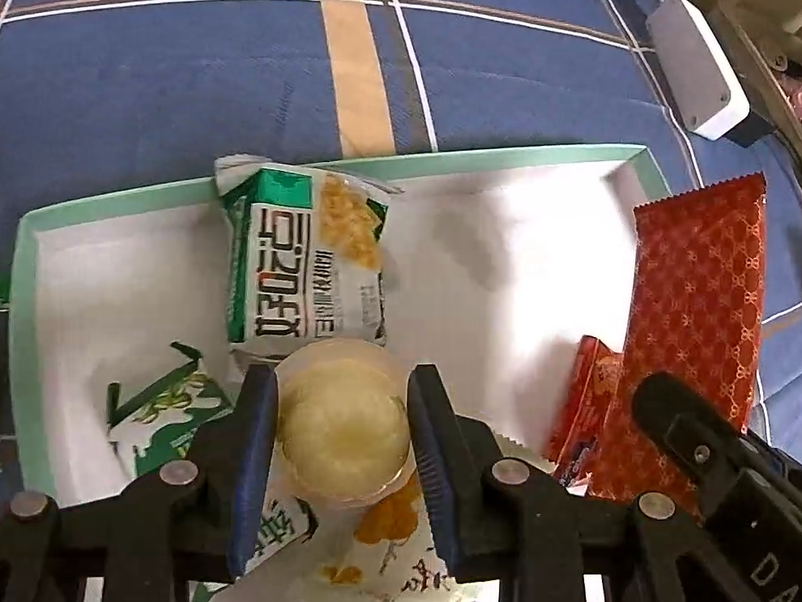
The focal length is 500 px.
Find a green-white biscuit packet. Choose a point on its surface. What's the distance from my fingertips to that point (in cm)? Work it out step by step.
Where the fingertips would meet: at (336, 381), depth ~ 13.1 cm
Green-white biscuit packet: at (305, 227), depth ~ 16.2 cm
Forward = object depth - fingertip depth = 16.2 - 13.1 = 3.1 cm
Right of the fingertips ~ -1.0 cm
Down from the fingertips ~ -4.3 cm
Distance = sqrt(forward**2 + right**2 + down**2) = sqrt(3.1**2 + (-1.0)**2 + (-4.3)**2) = 5.4 cm
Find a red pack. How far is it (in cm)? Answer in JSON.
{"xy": [697, 293], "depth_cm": 13.2}
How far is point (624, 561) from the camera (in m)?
0.060
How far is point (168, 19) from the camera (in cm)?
23.8
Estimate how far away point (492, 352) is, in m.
0.196
